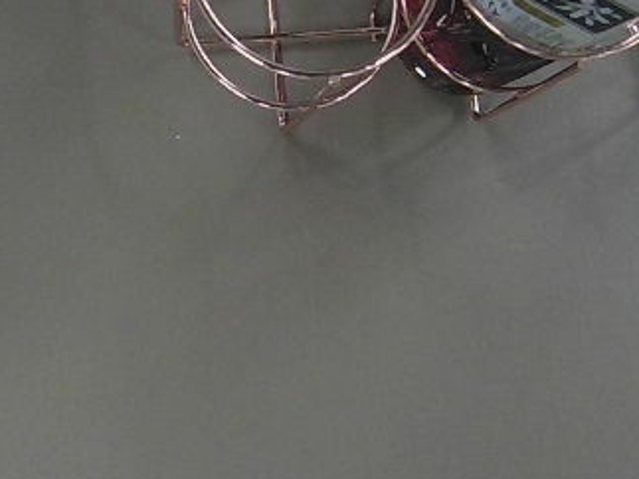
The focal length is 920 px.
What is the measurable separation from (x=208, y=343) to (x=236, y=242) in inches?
1.77

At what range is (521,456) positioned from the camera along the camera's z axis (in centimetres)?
41.9

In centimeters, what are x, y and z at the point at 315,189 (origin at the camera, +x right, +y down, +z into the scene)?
(-0.2, -2.3, 41.0)

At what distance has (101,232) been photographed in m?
0.395

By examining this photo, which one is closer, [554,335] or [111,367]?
[111,367]

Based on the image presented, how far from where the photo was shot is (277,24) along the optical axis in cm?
41.0

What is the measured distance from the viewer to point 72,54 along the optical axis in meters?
0.396

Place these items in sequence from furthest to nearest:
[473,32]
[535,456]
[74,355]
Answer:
[535,456] > [74,355] > [473,32]

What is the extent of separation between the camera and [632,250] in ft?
1.416

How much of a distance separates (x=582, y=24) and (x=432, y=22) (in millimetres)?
84

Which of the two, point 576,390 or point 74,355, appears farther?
point 576,390

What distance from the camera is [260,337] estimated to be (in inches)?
15.88

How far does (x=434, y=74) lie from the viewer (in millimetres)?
390

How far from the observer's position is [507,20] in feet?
0.991

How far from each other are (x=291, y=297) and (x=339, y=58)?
110mm

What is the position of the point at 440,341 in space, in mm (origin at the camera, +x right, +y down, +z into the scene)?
(53, 44, 416)

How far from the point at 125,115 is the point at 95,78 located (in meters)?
0.021

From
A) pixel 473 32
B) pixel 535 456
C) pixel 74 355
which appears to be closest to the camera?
pixel 473 32

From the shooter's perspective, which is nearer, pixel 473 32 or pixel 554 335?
pixel 473 32

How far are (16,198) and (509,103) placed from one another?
219mm

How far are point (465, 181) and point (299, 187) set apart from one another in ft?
0.248

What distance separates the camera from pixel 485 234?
421 mm

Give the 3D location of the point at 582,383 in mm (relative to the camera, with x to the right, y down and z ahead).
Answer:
(116, 63, 425)
